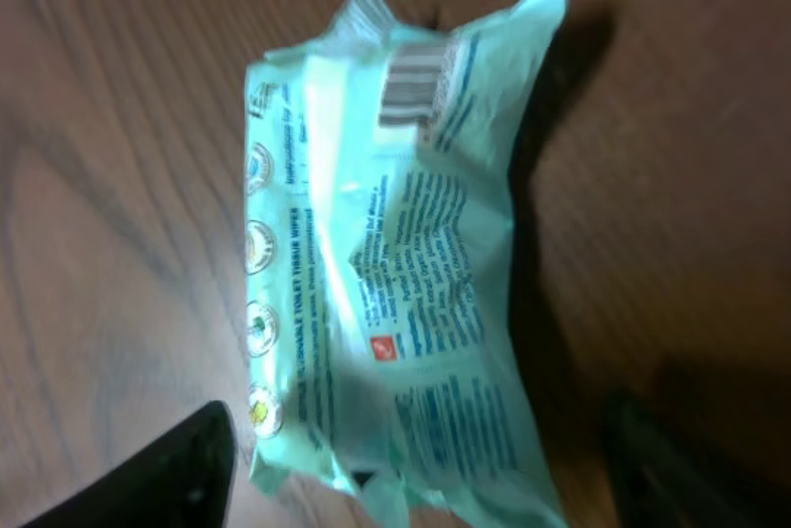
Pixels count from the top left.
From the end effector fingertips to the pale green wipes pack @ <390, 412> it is 8mm.
